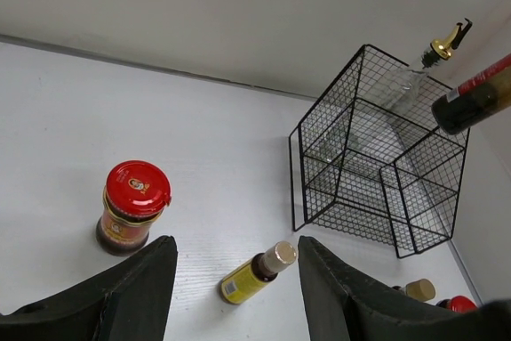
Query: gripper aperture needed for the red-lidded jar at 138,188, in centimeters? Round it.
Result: The red-lidded jar at 138,188: about 6 cm.
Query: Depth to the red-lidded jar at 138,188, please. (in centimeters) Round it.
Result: I'd estimate 36 cm.
